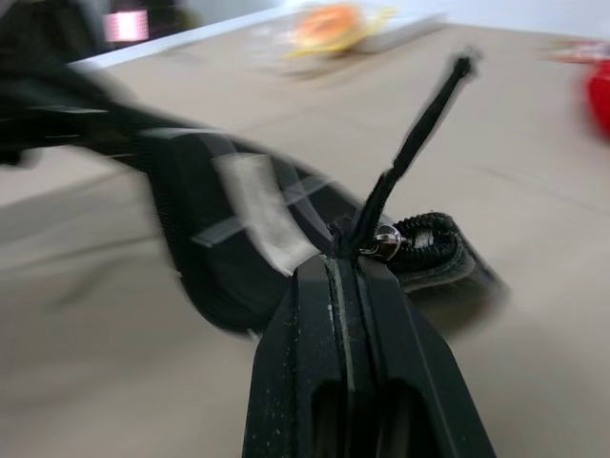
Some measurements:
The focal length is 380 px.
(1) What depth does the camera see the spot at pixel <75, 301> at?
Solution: About 21.5 cm.
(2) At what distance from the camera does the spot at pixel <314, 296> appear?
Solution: 7.1 cm from the camera.
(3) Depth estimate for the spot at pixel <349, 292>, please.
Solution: Its depth is about 7.2 cm.
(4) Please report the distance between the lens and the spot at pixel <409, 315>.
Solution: About 6.8 cm from the camera.
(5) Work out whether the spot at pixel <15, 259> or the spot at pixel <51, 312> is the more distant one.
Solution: The spot at pixel <15, 259>, it's more distant.
